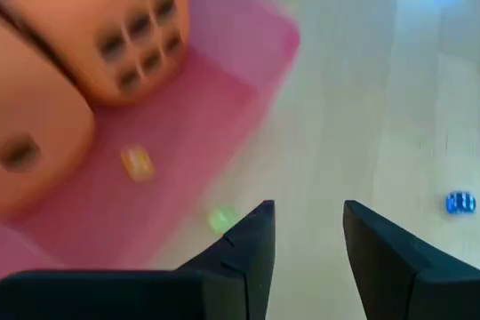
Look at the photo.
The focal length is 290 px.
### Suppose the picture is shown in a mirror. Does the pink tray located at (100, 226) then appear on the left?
No.

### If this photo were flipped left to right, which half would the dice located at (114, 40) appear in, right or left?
Right.

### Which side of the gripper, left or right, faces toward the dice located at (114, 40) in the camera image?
Left.

